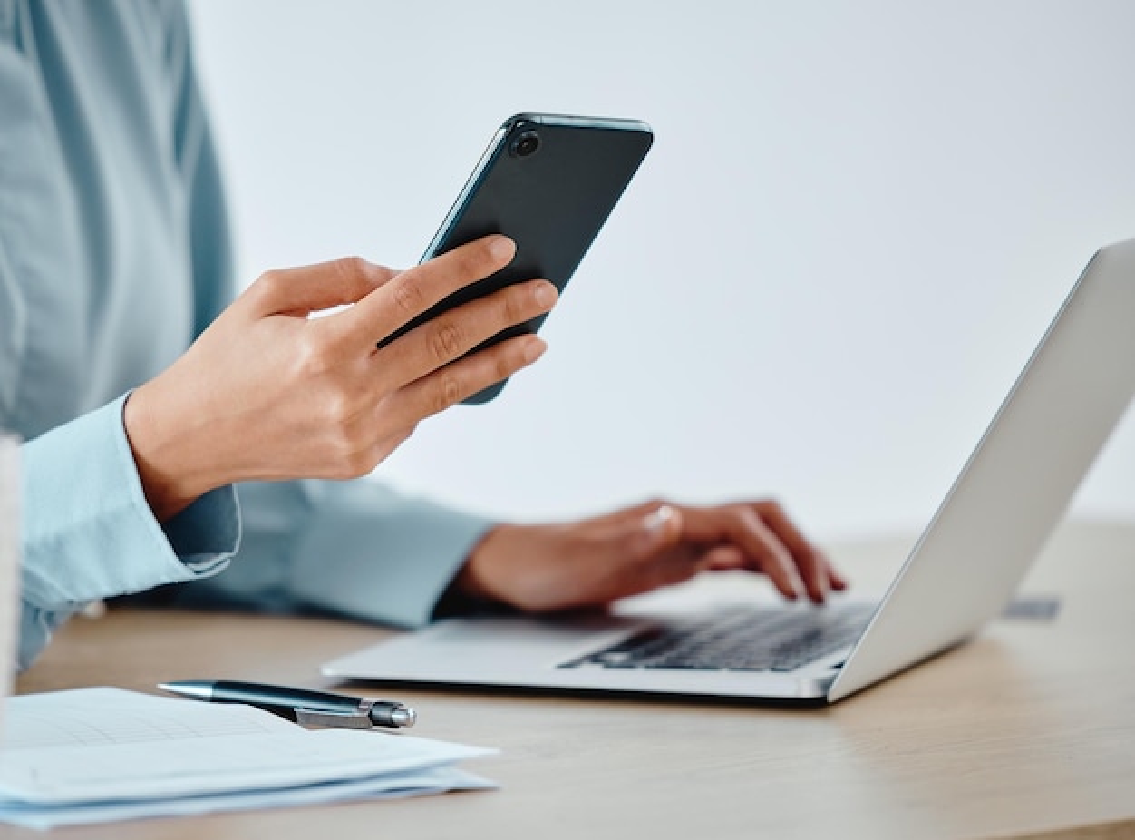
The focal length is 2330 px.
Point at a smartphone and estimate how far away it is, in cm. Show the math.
Location: (539, 202)
Endpoints: (390, 340), (608, 118)
Apparent span = sqrt((608 - 390)^2 + (340 - 118)^2) = 311 px
True span: about 15.2 cm
Depth = focal length * true span / apparent span = 2330 * 15.2 / 311 = 113.9 cm
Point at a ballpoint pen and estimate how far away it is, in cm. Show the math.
Location: (300, 703)
Endpoints: (158, 684), (416, 719)
Apparent span = sqrt((416 - 158)^2 + (719 - 684)^2) = 260 px
True span: about 12.3 cm
Depth = focal length * true span / apparent span = 2330 * 12.3 / 260 = 110.2 cm
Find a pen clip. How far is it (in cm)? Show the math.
Location: (334, 719)
Endpoints: (296, 715), (372, 724)
Apparent span = sqrt((372 - 296)^2 + (724 - 715)^2) = 77 px
True span: about 3.6 cm
Depth = focal length * true span / apparent span = 2330 * 3.6 / 77 = 108.9 cm
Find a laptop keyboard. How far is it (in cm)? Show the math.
Location: (738, 641)
Endpoints: (561, 666), (869, 619)
Apparent span = sqrt((869 - 561)^2 + (666 - 619)^2) = 312 px
True span: about 17.7 cm
Depth = focal length * true span / apparent span = 2330 * 17.7 / 312 = 132.2 cm
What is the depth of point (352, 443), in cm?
114.5
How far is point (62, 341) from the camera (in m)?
1.482
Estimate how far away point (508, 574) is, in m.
1.470
